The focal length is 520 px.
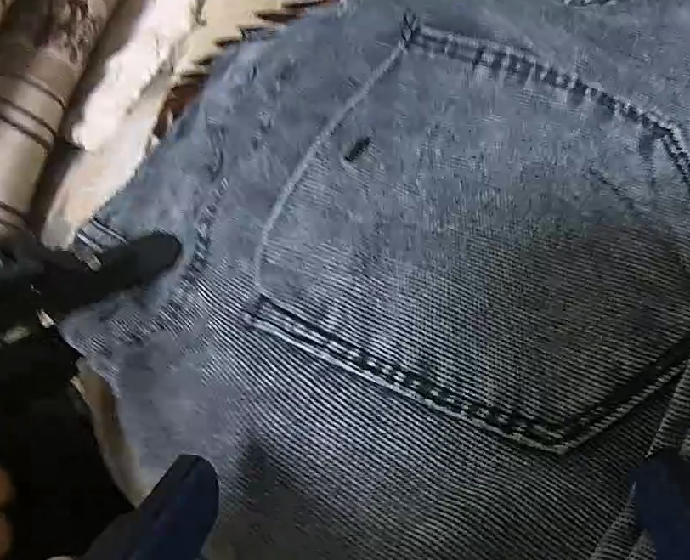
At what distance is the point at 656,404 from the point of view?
97 millimetres

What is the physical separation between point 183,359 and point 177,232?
0.057 m

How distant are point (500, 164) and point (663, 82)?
0.059 metres

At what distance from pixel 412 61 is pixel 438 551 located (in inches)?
5.79

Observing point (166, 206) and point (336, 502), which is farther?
point (166, 206)

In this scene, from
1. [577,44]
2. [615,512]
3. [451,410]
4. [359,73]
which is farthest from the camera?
[359,73]

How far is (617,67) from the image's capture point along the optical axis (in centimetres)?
13.5

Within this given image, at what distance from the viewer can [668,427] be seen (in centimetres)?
9.1

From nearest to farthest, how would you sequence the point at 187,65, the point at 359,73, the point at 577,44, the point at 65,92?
1. the point at 577,44
2. the point at 359,73
3. the point at 187,65
4. the point at 65,92

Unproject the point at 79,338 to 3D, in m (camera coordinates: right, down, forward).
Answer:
(-0.117, 0.024, 0.206)

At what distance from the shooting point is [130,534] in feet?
0.261

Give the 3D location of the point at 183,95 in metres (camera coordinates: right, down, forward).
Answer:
(-0.099, -0.109, 0.289)

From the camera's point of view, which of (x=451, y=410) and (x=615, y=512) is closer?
(x=615, y=512)

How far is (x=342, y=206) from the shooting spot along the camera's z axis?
0.156 meters

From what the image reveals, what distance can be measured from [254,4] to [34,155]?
9.90 inches

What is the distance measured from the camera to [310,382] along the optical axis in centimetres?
14.4

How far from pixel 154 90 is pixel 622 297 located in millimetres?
396

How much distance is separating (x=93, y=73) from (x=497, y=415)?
19.36 inches

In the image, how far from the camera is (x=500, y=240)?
0.130 m

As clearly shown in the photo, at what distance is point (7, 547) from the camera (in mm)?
150

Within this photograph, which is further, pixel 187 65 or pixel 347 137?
pixel 187 65

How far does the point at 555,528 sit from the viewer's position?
0.319ft

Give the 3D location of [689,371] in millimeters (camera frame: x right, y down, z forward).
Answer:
(73, 19, 93)
